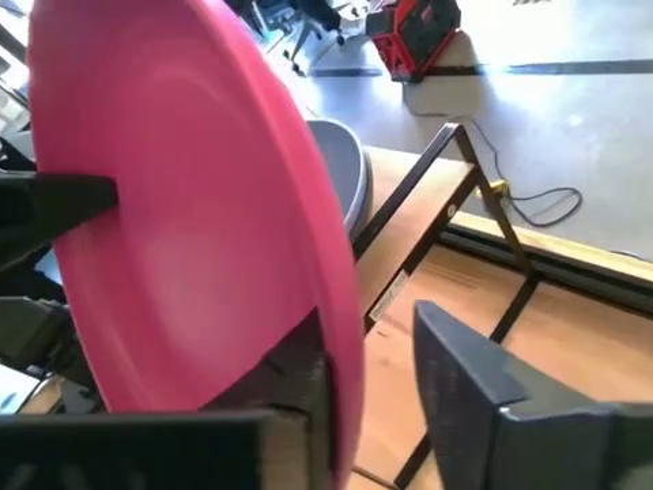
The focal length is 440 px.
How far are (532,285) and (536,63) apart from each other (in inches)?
76.95

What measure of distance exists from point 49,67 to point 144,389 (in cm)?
14.2

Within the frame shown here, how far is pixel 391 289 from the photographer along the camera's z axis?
0.864 feet

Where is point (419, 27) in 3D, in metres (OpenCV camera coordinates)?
(0.488, -1.135, 2.287)

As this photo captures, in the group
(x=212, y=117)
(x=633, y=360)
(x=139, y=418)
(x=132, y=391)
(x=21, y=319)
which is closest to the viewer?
(x=139, y=418)

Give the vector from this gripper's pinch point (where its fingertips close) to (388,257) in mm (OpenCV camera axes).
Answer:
(25, -11, 159)

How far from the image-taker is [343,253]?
80mm

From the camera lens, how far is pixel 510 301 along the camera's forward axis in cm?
37.3

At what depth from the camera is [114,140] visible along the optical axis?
185 millimetres

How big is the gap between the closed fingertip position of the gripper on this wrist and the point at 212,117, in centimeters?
8.1

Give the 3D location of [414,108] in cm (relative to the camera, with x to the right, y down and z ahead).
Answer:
(45.7, -71.0, 227.9)

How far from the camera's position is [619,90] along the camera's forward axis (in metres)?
1.59

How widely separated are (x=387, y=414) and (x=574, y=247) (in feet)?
0.69

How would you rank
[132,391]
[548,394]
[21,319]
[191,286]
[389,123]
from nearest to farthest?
[548,394]
[191,286]
[132,391]
[21,319]
[389,123]

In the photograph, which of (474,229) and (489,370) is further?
(474,229)

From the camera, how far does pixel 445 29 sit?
7.949 ft

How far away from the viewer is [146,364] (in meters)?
0.21

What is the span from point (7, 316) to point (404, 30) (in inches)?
87.15

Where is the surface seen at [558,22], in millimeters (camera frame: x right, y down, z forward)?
(1097, -1052, 2042)

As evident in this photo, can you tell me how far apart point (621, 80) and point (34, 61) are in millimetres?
1970

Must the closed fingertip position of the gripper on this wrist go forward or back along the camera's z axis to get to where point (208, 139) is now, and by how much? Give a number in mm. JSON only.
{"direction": "forward", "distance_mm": 35}

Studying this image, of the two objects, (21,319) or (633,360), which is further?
(21,319)

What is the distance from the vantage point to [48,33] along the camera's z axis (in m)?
0.16

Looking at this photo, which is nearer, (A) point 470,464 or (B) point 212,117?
(A) point 470,464

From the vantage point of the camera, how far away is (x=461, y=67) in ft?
7.41

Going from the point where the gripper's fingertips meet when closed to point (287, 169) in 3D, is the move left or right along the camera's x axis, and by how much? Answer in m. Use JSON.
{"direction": "left", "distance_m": 0.020}

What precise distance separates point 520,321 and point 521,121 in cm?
165.6
